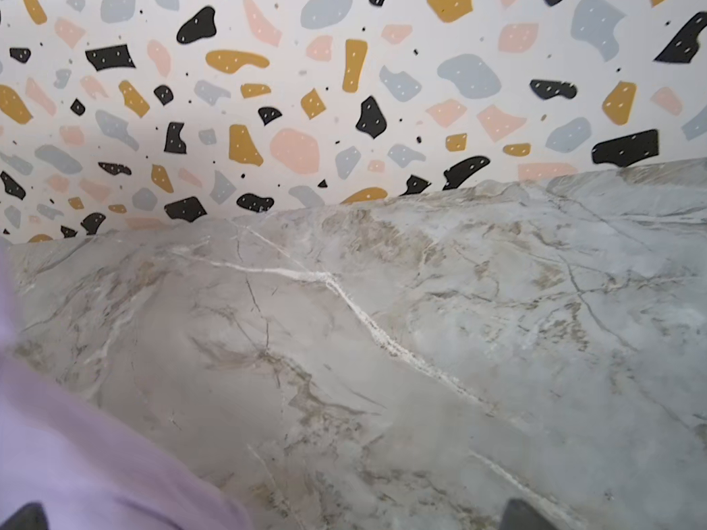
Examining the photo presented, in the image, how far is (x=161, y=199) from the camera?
1.863 ft

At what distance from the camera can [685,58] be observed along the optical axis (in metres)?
0.452

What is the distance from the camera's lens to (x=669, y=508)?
28.4 centimetres

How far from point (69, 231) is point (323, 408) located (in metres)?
0.496

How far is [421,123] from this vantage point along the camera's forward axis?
49.4 centimetres

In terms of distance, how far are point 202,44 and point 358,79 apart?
6.41 inches

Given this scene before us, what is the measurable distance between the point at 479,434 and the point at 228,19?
0.403m

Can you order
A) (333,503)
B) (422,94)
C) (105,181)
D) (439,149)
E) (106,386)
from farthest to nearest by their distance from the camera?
1. (105,181)
2. (439,149)
3. (422,94)
4. (106,386)
5. (333,503)

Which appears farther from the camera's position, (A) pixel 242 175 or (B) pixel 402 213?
(A) pixel 242 175

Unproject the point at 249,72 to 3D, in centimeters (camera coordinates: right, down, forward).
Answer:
(-11.1, -18.8, 46.2)

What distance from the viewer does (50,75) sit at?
1.515ft

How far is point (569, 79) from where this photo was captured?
1.522ft

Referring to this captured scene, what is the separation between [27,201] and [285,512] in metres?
0.554

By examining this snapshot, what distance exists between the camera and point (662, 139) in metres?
0.499

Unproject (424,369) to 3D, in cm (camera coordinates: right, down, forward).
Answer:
(5.1, 7.6, 36.4)

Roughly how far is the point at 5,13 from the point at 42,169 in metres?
0.184

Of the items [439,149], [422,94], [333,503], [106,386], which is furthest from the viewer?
[439,149]

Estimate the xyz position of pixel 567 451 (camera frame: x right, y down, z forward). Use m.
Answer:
(0.129, 0.109, 0.310)

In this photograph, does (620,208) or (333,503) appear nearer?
(333,503)

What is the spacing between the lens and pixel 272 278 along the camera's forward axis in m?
0.460

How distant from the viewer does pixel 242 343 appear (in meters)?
0.407

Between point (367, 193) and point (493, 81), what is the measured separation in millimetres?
168

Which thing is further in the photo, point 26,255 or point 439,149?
point 26,255
